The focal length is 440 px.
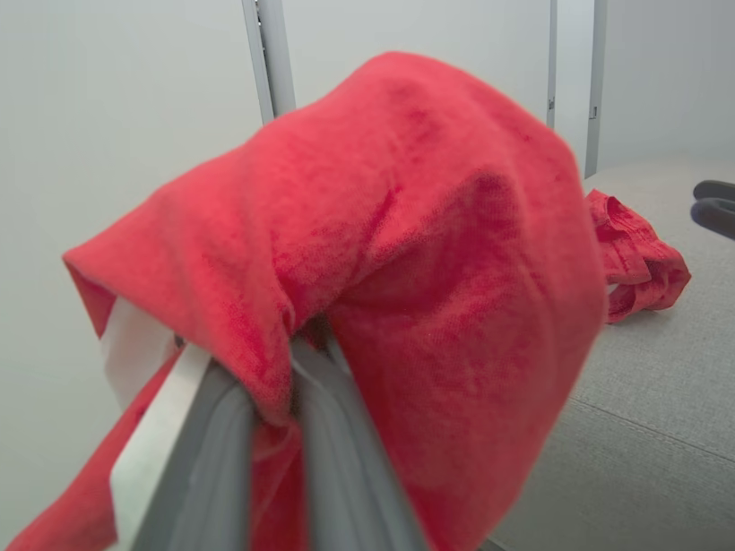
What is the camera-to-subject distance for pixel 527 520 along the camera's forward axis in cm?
49.4

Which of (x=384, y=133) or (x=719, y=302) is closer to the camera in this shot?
(x=384, y=133)

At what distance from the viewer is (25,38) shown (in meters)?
0.429

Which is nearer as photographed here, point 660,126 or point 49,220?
point 49,220

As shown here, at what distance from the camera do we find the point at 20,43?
0.426m

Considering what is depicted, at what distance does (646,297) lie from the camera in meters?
0.481

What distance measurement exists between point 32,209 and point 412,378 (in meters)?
0.572

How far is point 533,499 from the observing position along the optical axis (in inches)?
18.86

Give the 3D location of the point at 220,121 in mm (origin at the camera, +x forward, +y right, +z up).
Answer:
(646, -227, 242)

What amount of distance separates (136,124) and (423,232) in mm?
598

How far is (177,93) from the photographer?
1.913 feet

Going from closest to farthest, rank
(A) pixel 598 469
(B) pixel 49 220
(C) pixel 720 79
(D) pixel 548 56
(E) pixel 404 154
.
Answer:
1. (E) pixel 404 154
2. (A) pixel 598 469
3. (B) pixel 49 220
4. (C) pixel 720 79
5. (D) pixel 548 56

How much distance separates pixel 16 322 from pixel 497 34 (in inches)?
49.25

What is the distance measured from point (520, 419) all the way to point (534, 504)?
44.5cm

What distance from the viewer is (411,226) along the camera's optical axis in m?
0.088

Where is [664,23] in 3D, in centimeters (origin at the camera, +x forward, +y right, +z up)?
(116.2, 72.7, 62.2)

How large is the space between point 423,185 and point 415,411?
0.050 m

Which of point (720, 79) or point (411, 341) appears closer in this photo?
point (411, 341)

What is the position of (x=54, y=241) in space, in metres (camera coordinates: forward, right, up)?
(0.497, -0.400, 0.044)

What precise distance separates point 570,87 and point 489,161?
1.522 metres

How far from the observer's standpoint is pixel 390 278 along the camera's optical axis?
93 mm

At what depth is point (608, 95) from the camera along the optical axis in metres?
1.325

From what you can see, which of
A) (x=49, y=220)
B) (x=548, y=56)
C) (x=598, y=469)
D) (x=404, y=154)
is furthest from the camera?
(x=548, y=56)
